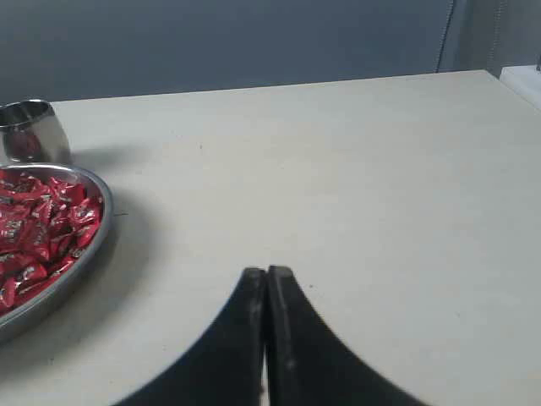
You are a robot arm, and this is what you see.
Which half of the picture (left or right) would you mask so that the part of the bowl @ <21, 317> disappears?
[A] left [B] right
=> [A] left
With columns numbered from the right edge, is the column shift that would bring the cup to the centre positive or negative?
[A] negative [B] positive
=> [A] negative
